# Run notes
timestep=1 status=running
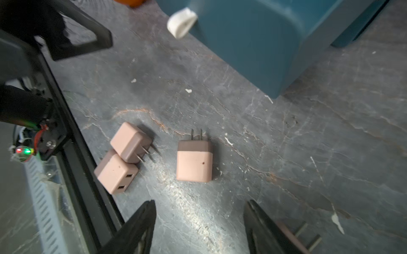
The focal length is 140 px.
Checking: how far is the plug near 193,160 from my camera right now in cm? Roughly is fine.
16

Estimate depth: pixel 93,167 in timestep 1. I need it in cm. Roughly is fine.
24

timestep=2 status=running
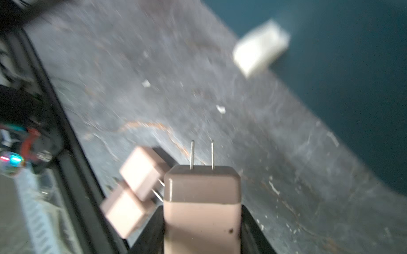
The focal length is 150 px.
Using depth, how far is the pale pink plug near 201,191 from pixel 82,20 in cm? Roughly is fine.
38

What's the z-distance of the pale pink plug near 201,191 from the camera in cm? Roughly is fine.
7

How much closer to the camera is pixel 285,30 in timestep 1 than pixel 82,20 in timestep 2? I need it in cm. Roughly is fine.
22

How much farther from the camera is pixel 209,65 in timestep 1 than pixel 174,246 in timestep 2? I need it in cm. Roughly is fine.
16

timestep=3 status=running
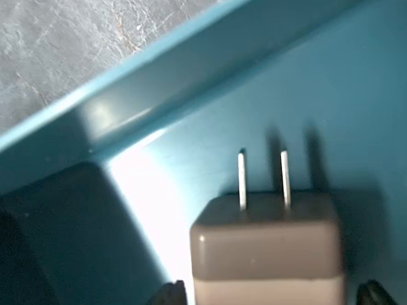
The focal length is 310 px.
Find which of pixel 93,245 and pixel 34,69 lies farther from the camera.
pixel 34,69

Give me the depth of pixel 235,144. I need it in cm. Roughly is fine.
10

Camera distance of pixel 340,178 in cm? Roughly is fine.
9

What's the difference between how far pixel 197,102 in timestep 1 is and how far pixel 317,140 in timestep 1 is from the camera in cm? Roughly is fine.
6

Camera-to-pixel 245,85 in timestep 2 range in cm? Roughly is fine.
18

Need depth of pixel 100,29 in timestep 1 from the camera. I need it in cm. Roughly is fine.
14

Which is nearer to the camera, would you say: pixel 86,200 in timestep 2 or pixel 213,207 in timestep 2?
pixel 213,207 in timestep 2

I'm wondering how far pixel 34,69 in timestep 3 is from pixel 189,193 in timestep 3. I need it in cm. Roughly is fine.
14

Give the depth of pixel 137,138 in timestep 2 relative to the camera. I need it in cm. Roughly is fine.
21

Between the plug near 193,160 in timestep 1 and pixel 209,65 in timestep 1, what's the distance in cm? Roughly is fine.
14

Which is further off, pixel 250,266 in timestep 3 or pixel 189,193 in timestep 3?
pixel 189,193 in timestep 3

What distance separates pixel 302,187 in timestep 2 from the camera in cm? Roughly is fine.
15

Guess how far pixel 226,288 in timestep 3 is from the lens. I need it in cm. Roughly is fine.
8

